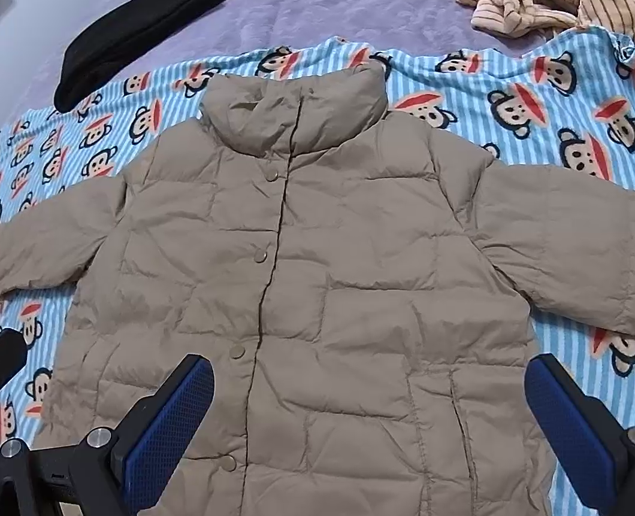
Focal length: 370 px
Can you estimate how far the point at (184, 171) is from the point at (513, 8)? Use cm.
approx 51.9 cm

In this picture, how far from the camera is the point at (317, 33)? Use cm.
It's about 54.7 cm away.

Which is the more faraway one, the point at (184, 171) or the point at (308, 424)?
the point at (184, 171)

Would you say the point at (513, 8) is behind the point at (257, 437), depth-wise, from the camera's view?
Yep.

